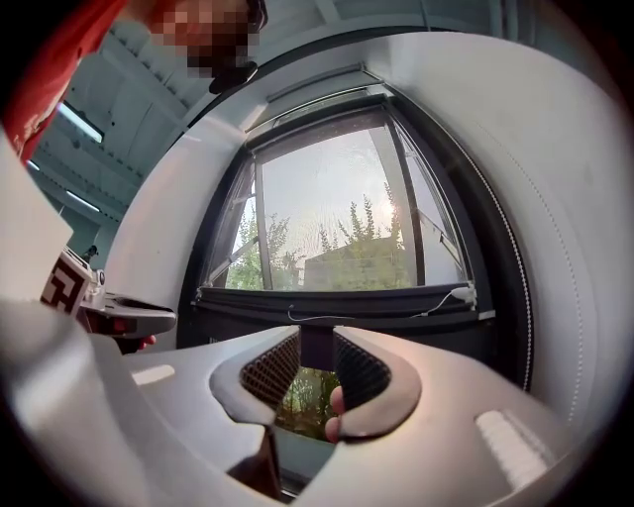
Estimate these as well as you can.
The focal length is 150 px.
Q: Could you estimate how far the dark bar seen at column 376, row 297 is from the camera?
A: 221 millimetres
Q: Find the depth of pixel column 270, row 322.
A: 270 millimetres
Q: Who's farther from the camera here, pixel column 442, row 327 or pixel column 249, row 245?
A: pixel column 249, row 245
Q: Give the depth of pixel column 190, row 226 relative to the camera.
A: 422 millimetres
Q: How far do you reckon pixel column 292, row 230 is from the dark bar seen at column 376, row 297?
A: 521 millimetres
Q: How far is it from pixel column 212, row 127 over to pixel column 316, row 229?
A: 659 millimetres
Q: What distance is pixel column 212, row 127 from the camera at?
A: 467 millimetres
